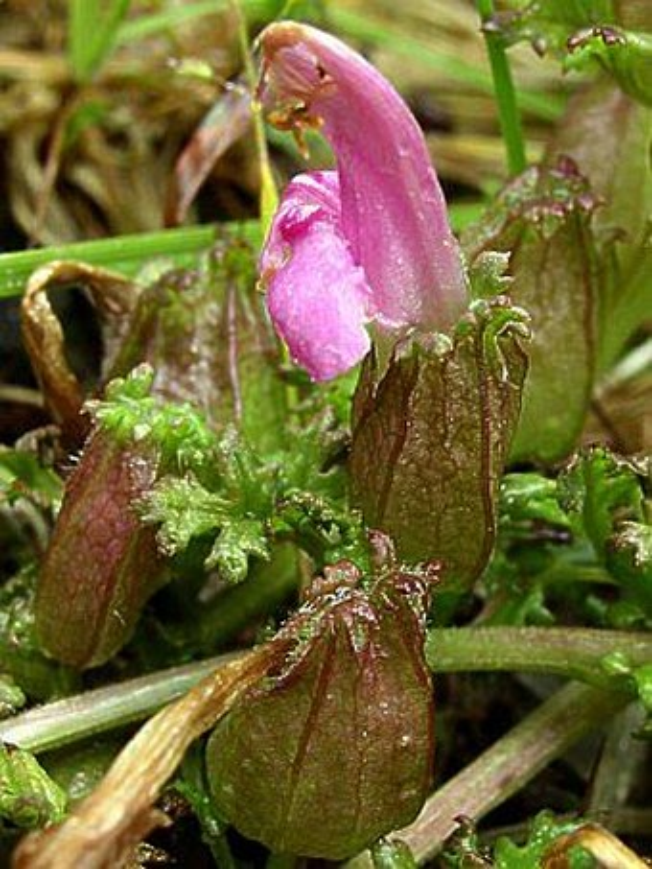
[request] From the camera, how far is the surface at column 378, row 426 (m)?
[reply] 0.092 meters.
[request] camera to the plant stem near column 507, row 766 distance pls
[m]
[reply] 0.099 meters.
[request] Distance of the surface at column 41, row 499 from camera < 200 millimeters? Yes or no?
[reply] Yes.
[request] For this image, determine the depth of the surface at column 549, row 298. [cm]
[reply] 10.4 centimeters.
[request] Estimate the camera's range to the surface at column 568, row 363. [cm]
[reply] 10.5 centimeters.
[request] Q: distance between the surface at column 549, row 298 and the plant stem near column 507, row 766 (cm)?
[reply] 1.9 centimeters.
